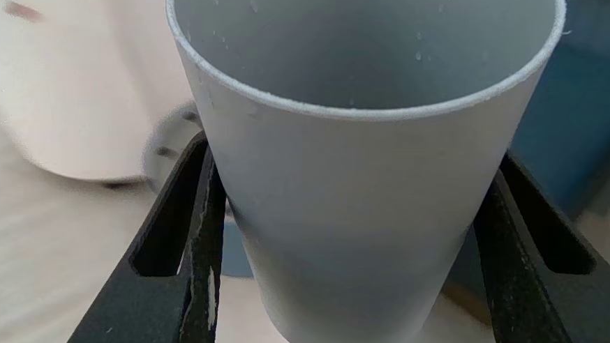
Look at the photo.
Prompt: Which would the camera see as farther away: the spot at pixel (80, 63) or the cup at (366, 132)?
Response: The spot at pixel (80, 63)

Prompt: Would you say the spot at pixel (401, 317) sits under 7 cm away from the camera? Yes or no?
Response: No

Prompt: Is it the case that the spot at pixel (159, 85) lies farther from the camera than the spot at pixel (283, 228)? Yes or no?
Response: Yes

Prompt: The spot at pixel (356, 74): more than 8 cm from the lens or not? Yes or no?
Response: Yes

